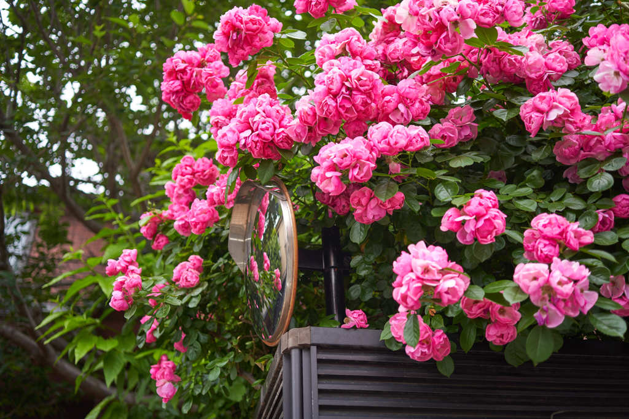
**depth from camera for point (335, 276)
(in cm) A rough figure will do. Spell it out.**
Two hundred five centimetres.

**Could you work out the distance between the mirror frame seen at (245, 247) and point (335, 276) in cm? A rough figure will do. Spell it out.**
Thirty-five centimetres.

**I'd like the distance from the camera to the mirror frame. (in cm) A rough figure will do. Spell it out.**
Two hundred thirty centimetres.

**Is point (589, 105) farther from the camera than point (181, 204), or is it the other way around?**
Point (181, 204).

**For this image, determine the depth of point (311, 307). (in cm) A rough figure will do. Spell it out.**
Two hundred thirty-one centimetres.

